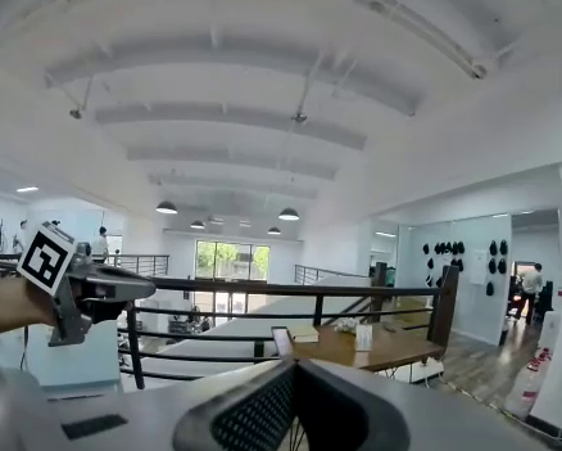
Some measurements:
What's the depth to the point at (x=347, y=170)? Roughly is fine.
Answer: 4.6 m
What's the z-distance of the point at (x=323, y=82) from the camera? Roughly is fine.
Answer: 2.5 m
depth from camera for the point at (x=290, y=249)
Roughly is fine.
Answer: 7.0 m
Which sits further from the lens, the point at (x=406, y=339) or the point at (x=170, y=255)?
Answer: the point at (x=170, y=255)
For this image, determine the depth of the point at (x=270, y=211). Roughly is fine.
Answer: 7.0 m
